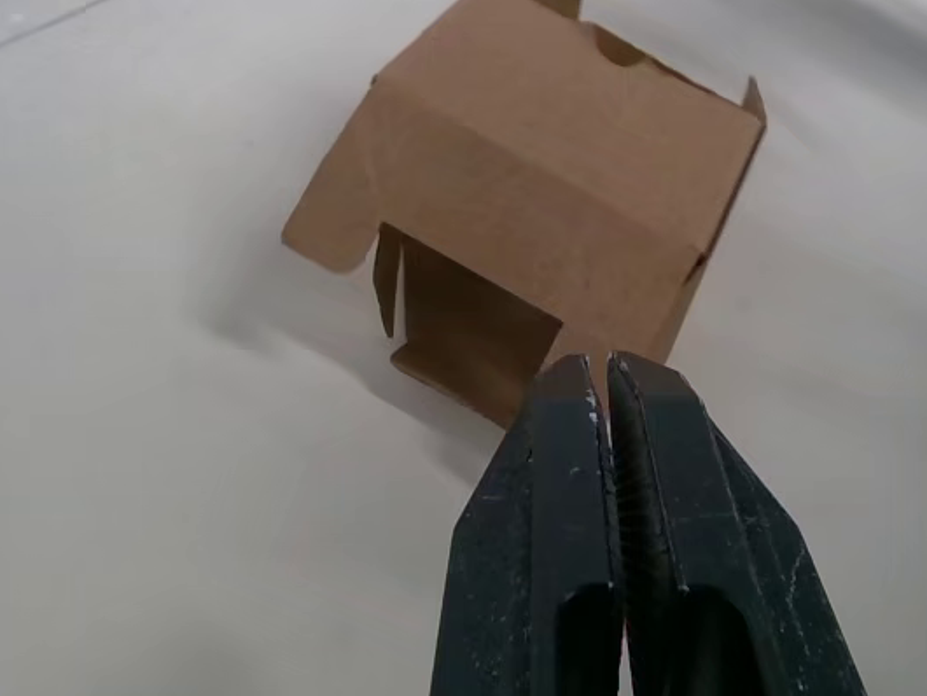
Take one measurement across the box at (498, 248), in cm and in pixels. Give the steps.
True size ≈ 12.6 cm
Endpoints: (428, 381), (611, 35)
Apparent size = √((611 − 428)² + (381 − 35)²) = 391 px
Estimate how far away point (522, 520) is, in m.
0.065
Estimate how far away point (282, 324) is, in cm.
21.3
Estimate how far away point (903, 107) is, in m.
0.361
